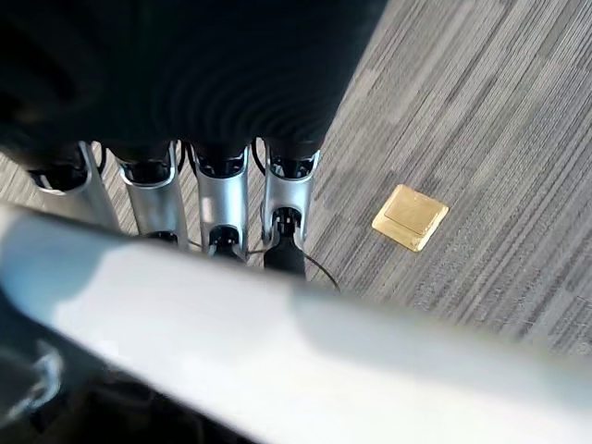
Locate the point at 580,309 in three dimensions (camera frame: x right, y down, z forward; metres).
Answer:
(0.509, 0.125, 0.493)

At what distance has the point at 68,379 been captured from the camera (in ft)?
0.236

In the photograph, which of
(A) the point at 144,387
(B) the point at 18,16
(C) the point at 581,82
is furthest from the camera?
(C) the point at 581,82

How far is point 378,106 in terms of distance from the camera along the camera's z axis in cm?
68.8

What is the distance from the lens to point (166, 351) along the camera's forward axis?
5.6 cm

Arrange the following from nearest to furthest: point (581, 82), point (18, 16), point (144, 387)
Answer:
1. point (18, 16)
2. point (144, 387)
3. point (581, 82)

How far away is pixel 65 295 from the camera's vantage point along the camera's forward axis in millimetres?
65

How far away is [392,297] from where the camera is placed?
2.137ft

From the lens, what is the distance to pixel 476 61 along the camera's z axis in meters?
0.622

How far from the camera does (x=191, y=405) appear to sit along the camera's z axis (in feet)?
0.165

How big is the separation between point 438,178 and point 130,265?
0.687 metres

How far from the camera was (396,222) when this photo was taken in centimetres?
65.8

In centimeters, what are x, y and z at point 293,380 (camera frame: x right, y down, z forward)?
(0.2, 2.6, 5.2)

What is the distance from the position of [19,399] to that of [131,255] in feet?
0.131

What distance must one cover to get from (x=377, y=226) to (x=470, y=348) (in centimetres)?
65.7

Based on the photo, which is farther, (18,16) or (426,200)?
(426,200)

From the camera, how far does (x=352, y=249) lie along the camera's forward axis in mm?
702

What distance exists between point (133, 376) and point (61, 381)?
2.5 cm

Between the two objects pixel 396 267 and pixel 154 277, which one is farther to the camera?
pixel 396 267

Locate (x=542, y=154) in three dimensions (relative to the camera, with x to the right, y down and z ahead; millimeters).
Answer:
(498, -157, 557)

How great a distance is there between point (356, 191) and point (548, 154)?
363 mm

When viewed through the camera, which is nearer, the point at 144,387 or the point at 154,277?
the point at 154,277
